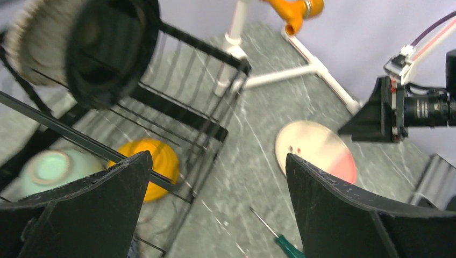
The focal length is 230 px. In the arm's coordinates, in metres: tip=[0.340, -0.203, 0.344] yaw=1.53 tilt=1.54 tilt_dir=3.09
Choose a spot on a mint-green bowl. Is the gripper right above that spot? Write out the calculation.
Mint-green bowl: at (50, 169)
Spot straight below the gripper: (185, 250)
Error right in the picture ≈ -0.217 m
Error up in the picture ≈ 0.083 m
Picture right, in the arm's axes = (cos(yaw), sin(yaw)) = (cos(1.53), sin(1.53)) = (0.041, 0.999)
Picture up, in the arm's axes = (-sin(yaw), cos(yaw)) = (-0.999, 0.041)
Move = error right * picture right + error up * picture up = -0.217 * (0.041, 0.999) + 0.083 * (-0.999, 0.041) = (-0.092, -0.213) m
New position = tip + move = (0.340, -0.203) + (-0.092, -0.213) = (0.248, -0.416) m
Distance to move = sqrt((-0.092)^2 + (-0.213)^2) = 0.232 m
Lined up (within 0.02 m)? 0.232 >= 0.02, so no
